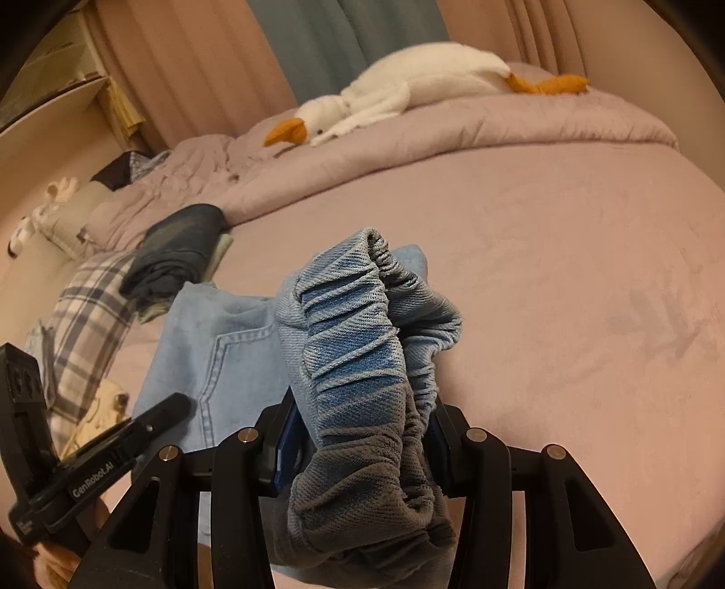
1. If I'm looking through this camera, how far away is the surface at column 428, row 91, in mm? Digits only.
510
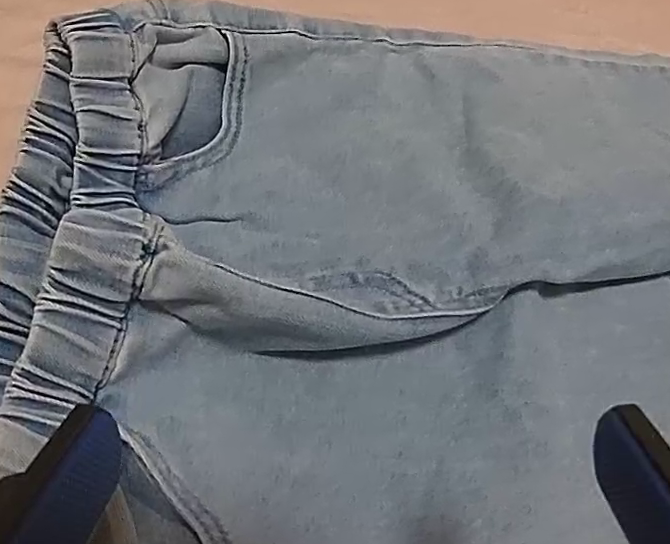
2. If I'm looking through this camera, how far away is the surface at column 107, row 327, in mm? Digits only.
191
